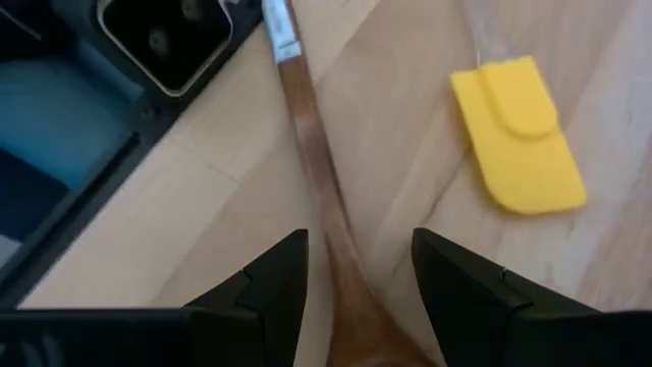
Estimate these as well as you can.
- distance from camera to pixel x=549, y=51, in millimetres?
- The depth is 124 mm.
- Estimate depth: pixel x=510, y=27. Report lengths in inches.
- The depth is 5.1 in.
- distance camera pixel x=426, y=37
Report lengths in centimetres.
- I'd estimate 13.4 cm.
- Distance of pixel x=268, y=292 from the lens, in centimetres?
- 6.5 cm, roughly.
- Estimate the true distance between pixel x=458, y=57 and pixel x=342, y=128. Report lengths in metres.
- Somewhere around 0.054 m.
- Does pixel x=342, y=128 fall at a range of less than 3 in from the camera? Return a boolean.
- False
